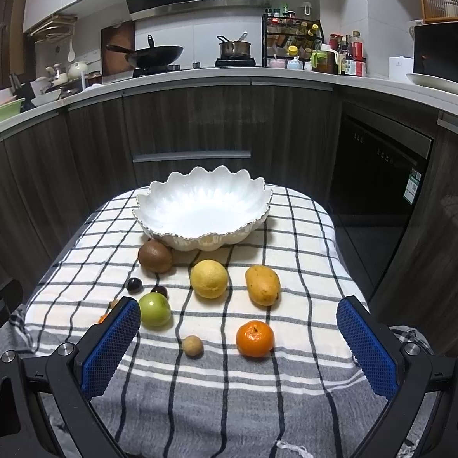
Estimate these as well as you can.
- closer one (the small tan round fruit seen at (193, 346), the round yellow lemon seen at (209, 278)): The small tan round fruit
- the round green apple seen at (154, 310) distance to camera: 284 mm
- distance from the yellow-orange mango seen at (262, 285) to the scalloped white ceramic bowl seen at (202, 213): 267 mm
- farther object (the brown fuzzy kiwi seen at (155, 257) | the bright orange tangerine seen at (255, 338)): The brown fuzzy kiwi
- real distance the brown fuzzy kiwi seen at (155, 257) to the small tan round fruit seen at (193, 346): 165 mm
